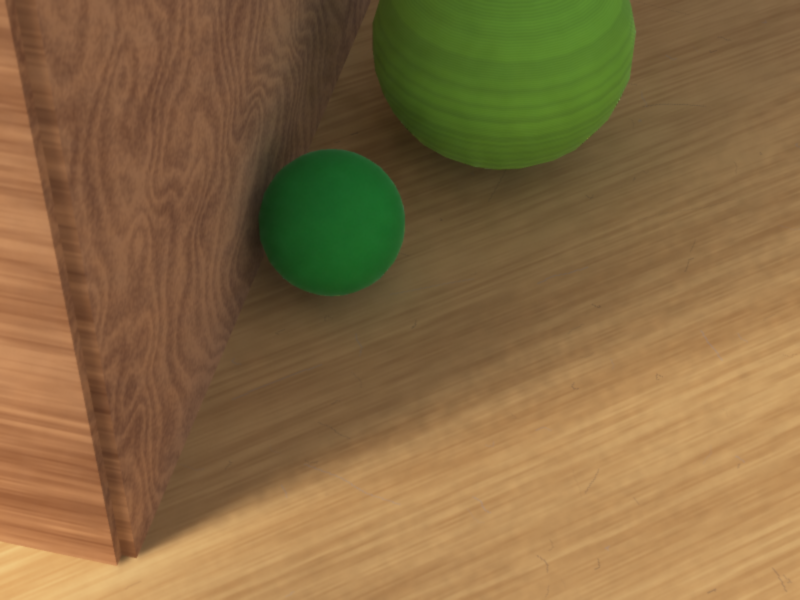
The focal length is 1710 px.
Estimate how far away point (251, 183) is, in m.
0.489
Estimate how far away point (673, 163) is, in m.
0.548
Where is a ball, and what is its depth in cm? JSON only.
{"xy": [331, 222], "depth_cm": 47.6}
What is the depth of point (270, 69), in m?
0.487
